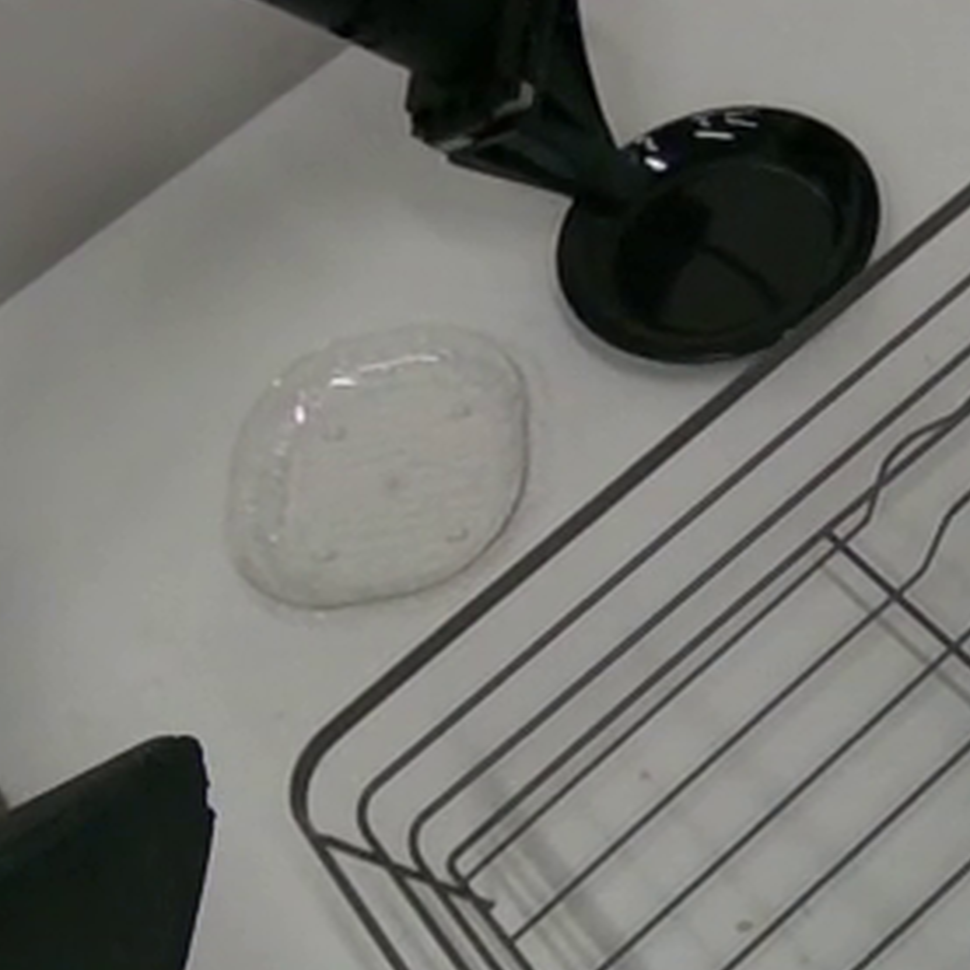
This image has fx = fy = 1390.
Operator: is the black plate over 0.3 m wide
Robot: no
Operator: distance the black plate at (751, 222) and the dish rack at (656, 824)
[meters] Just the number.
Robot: 0.285
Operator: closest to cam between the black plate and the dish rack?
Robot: dish rack
